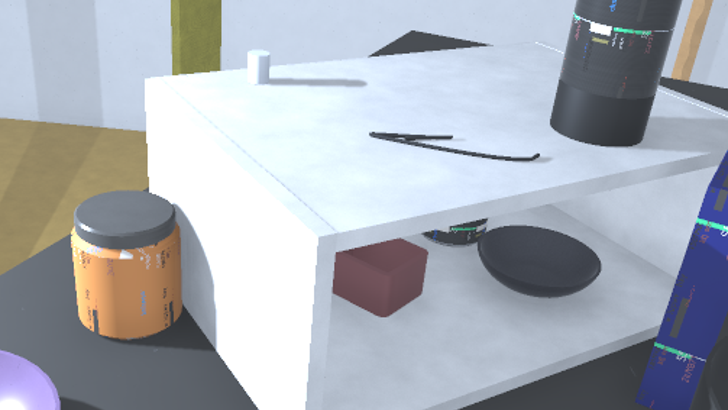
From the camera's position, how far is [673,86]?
1.48 m

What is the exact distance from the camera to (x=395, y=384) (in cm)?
61.6

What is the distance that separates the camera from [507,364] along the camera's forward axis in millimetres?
654

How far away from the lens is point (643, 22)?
1.968ft

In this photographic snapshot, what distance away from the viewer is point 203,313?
66.5 cm

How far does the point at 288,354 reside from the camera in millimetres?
528

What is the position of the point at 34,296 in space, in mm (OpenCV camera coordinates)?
(-296, 82, 698)

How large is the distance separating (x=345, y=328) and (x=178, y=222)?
170 millimetres

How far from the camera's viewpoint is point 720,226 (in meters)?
0.57

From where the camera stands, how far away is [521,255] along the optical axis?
80.9 cm

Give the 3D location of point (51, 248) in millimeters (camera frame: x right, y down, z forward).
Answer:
(-310, 43, 774)

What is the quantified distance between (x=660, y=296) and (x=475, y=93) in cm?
26.9

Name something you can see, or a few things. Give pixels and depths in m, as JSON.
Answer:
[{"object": "cap", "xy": [258, 67], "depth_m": 0.697}, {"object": "bowl", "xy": [537, 261], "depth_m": 0.806}]
